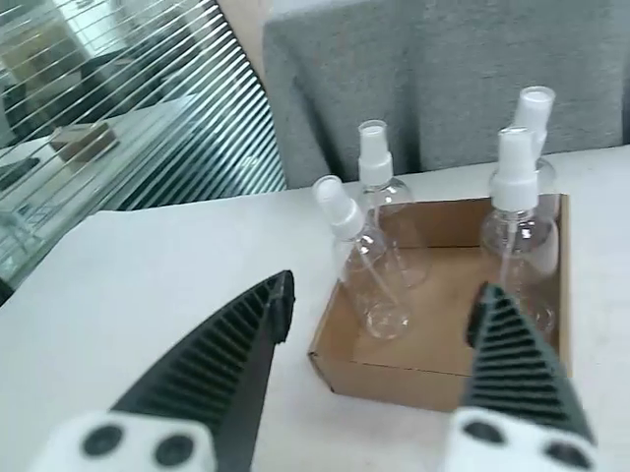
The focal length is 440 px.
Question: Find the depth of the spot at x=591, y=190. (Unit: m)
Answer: roughly 0.426 m

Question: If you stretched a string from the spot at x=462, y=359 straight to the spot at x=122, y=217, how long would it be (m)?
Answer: roughly 0.690 m

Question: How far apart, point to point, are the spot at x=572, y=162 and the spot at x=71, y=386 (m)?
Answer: roughly 0.593 m

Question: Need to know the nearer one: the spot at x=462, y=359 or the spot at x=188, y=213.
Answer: the spot at x=462, y=359

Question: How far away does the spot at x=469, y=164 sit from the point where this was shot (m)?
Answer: roughly 0.522 m

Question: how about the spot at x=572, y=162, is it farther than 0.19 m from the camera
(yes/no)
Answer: yes

